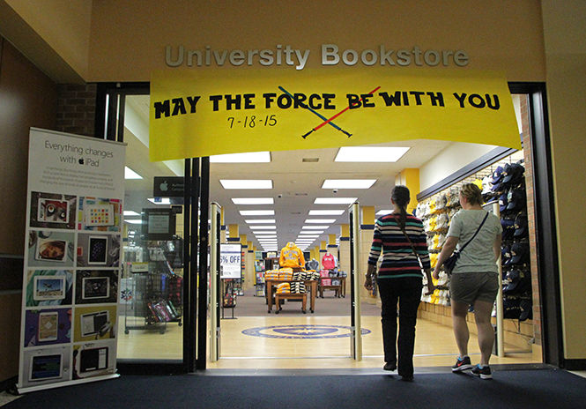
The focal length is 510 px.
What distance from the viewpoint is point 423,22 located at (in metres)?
4.71

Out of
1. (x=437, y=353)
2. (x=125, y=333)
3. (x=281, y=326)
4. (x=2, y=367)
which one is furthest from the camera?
(x=281, y=326)

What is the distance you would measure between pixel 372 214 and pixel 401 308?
13907 millimetres

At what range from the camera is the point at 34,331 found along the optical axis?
3.66m

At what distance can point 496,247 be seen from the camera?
4125mm

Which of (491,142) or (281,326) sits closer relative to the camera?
(491,142)

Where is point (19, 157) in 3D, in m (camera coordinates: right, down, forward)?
(-2.14, -0.37, 3.99)

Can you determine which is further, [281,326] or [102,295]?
[281,326]

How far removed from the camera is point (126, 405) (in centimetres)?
327

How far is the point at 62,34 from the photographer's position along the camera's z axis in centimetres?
404

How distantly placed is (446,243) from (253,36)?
2.50 metres

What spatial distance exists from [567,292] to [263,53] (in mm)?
3374

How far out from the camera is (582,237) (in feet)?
14.6

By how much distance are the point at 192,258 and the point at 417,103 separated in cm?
240

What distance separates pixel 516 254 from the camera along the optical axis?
5.45 m

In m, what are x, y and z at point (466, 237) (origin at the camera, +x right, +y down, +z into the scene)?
(1.37, 0.26, 4.03)

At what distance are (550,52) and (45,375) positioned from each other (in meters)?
4.99

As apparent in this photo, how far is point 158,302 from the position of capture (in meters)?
4.46

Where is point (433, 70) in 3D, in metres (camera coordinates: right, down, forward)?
(1.26, -1.20, 4.60)

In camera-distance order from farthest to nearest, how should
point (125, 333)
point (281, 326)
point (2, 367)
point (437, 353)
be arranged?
1. point (281, 326)
2. point (437, 353)
3. point (125, 333)
4. point (2, 367)

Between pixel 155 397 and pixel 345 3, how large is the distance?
146 inches

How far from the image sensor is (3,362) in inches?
146

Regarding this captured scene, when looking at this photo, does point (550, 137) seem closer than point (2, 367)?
No
